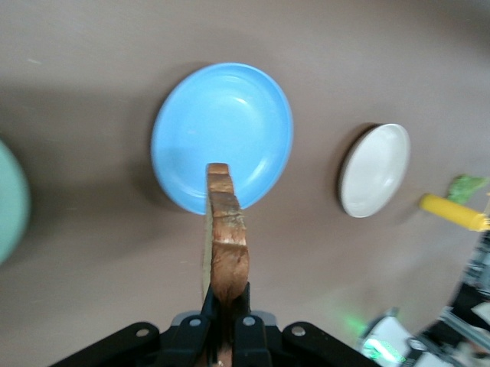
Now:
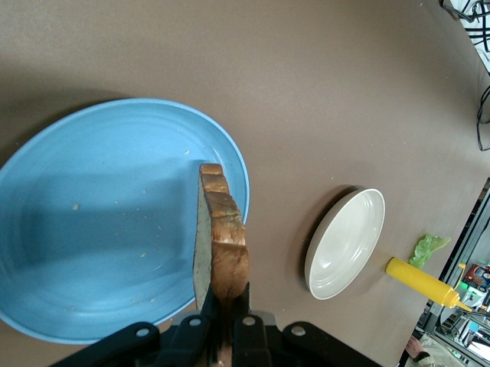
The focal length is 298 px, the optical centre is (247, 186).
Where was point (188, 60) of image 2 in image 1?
[246, 38]
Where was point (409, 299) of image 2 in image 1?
[453, 240]
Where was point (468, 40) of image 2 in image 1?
out of view
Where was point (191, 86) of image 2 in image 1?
[248, 55]
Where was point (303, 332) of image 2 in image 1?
on the gripper
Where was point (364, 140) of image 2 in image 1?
[382, 84]
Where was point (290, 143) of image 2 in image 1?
[318, 89]
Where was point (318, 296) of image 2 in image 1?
[354, 214]
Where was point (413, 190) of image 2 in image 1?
[441, 129]
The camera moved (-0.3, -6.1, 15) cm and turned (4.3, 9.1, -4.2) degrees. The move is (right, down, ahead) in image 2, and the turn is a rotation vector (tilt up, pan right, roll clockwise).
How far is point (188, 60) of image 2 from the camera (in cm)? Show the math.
Same point in image 1: (246, 38)
Lens distortion: small
Without the rotation = (246, 38) rotated by (-4.3, -9.1, 4.2) degrees = (209, 62)
Shift in x = 209 − 188 = 21 px
Pixels from centre = 209 − 247 = -38 px
Depth = (focal length × move right − pixels from centre × move ahead) ÷ shift = (298 × (-0.3) − (-38) × 15) ÷ 21 = (-89.4 − (-570)) ÷ 21 = 480.6 ÷ 21 = 22.9 cm
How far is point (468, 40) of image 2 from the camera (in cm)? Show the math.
Same point in image 1: out of view, so can't triangulate
Estimated depth ≈ 55.7 cm
